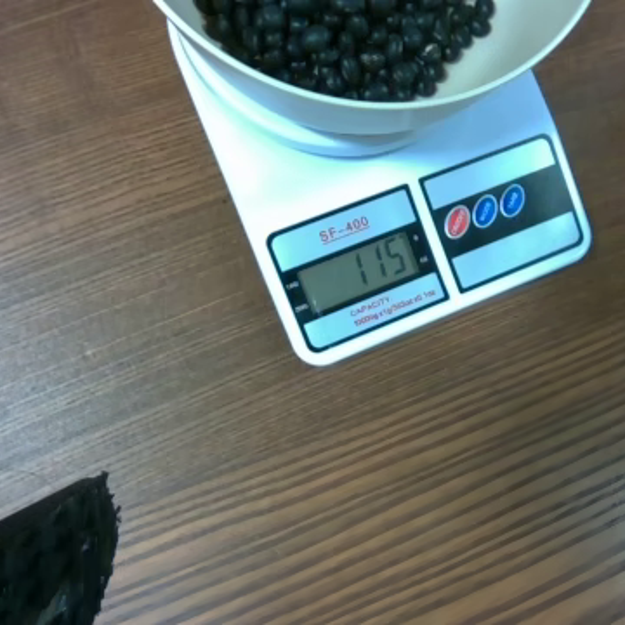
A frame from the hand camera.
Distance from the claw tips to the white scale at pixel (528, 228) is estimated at 19.6 cm.
